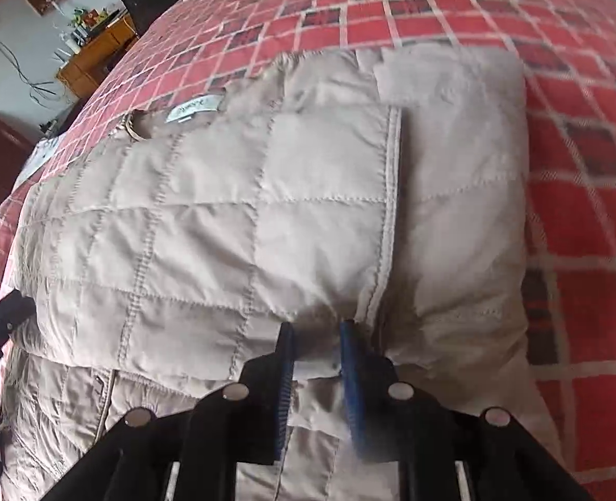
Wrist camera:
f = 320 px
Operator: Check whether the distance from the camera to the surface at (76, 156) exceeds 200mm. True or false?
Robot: True
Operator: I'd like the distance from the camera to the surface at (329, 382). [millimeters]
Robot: In this image, the depth of the surface at (329, 382) is roughly 114mm.
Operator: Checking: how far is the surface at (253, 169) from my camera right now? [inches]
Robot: From the viewpoint of this photo, the surface at (253, 169) is 5.7in away.
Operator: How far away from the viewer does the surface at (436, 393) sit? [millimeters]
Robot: The surface at (436, 393) appears at a camera distance of 96mm.
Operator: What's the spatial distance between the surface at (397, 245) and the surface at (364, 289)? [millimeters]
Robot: Taking depth into account, the surface at (397, 245) and the surface at (364, 289) are 20mm apart.
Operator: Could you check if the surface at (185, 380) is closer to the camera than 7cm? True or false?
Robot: False
